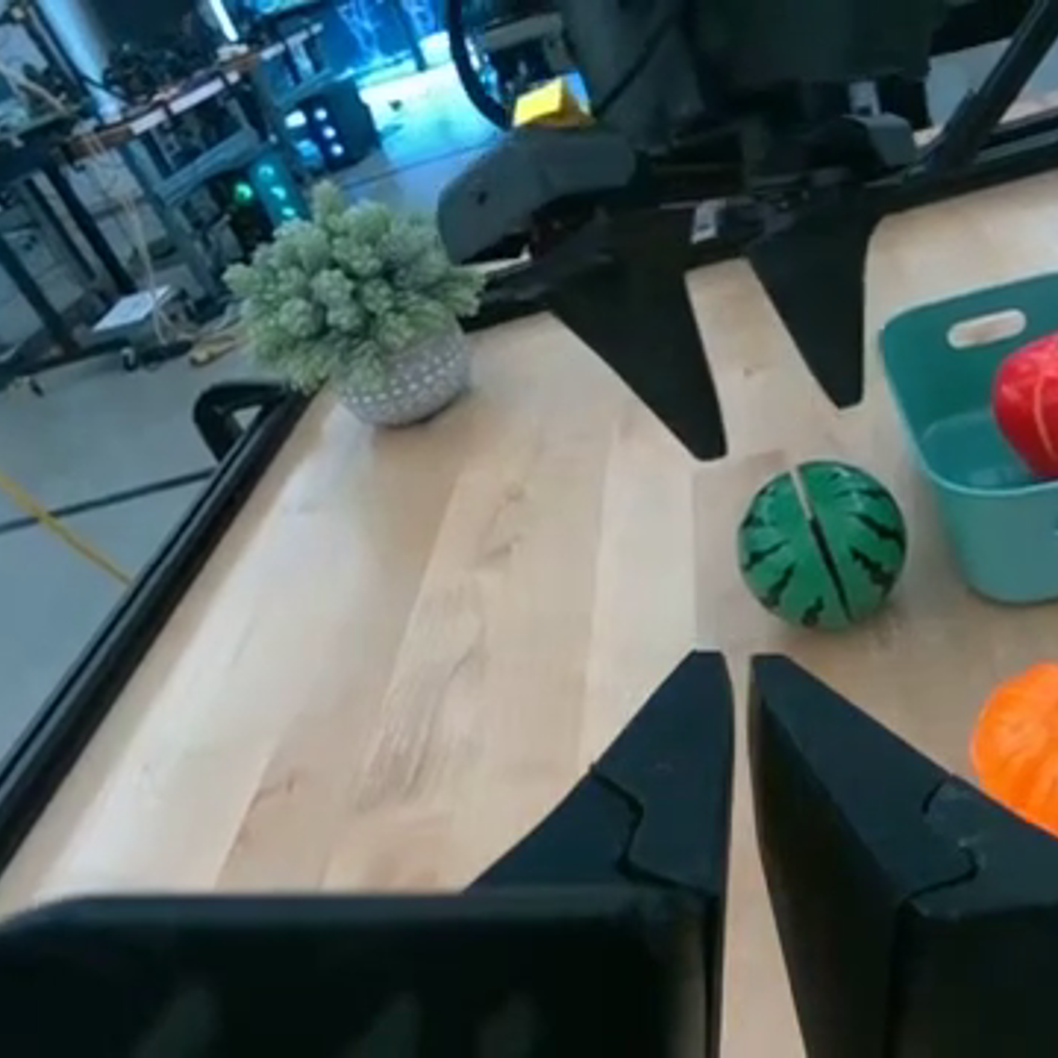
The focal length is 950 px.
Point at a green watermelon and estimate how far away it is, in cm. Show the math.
Pixel: (821, 545)
Opposite edges: (822, 462), (822, 627)
Apparent size = 627 − 462 = 165 px
Actual size ≈ 6.0 cm
Distance from the camera = focal length × actual size / apparent size = 950 × 6.0 / 165 = 34.5 cm
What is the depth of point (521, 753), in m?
0.362
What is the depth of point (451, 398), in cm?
63.7
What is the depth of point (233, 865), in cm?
35.8
